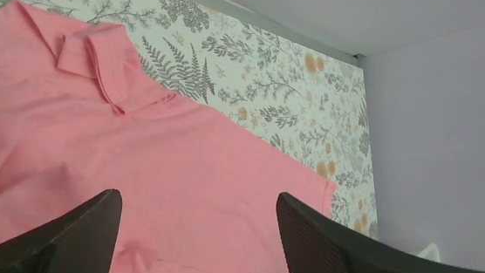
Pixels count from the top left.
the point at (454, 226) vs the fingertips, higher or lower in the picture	Lower
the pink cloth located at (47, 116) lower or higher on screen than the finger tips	Higher
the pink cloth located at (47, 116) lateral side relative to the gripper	Left
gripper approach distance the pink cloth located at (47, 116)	0.135 m
